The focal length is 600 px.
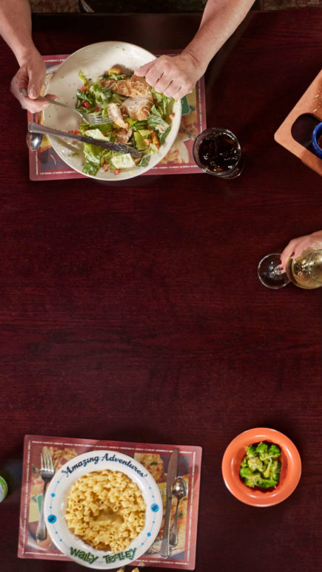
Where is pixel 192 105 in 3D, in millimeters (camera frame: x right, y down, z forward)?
(82, -484, 1651)

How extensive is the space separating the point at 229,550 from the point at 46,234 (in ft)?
3.17

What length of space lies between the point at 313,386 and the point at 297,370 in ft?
0.20

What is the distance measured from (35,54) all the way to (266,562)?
1455 millimetres

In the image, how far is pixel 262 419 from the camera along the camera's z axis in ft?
5.20

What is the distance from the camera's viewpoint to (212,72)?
1.65 m

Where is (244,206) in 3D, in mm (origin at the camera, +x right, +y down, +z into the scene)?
(221, -210, 1627)

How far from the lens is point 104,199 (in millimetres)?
1623

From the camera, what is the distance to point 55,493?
4.92 ft

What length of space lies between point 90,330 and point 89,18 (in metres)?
0.84

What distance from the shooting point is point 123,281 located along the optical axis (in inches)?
63.3

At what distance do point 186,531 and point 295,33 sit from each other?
135 cm

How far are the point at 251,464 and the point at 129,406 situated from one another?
350mm

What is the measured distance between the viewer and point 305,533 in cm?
155

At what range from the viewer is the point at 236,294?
161cm

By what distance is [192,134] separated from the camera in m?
1.64

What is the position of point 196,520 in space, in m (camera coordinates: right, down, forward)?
(0.09, 0.62, 1.55)

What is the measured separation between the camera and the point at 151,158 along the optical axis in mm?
1589
